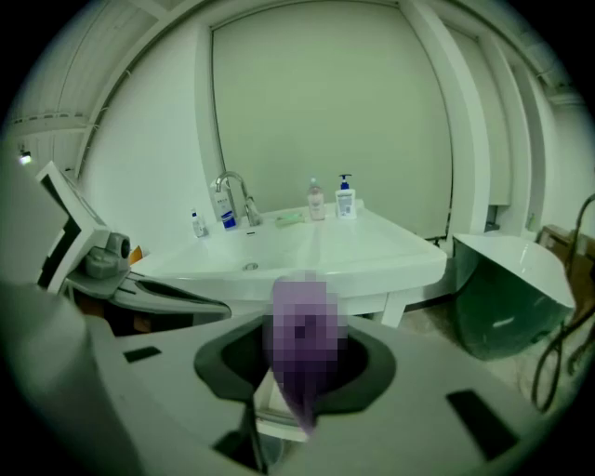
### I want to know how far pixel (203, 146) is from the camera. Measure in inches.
approximately 22.9 in

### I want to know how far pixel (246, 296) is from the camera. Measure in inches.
approximately 8.3 in

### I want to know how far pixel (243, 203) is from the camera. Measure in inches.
approximately 32.4 in

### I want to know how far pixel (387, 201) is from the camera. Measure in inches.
approximately 28.9 in

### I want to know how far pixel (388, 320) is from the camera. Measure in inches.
approximately 9.8 in

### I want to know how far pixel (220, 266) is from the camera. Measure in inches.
approximately 20.1 in

